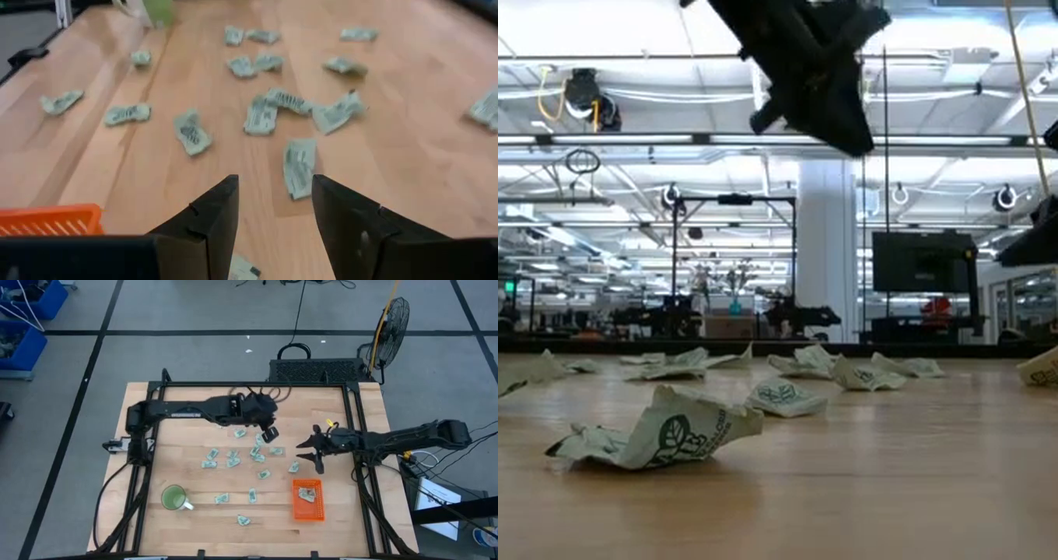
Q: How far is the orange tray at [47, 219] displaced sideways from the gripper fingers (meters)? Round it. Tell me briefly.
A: Roughly 0.13 m to the left.
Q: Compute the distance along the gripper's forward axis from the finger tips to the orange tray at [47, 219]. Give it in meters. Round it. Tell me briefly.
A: Roughly 0.03 m.
